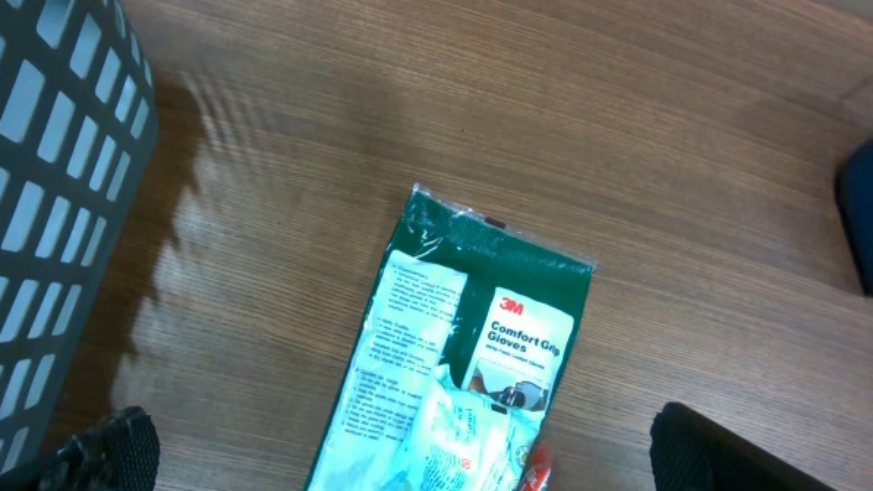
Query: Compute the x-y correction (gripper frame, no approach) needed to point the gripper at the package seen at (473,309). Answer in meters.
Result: 0.043 to the right, then 0.085 down
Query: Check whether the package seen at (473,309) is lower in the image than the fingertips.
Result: no
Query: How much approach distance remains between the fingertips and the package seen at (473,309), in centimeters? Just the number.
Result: 18.6
